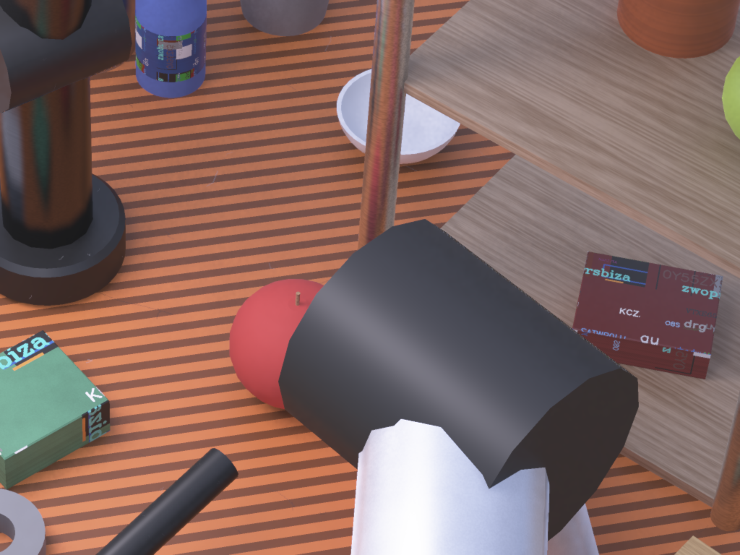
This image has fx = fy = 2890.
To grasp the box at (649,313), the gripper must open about 0.09 metres.
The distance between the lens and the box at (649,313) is 1.84 metres.
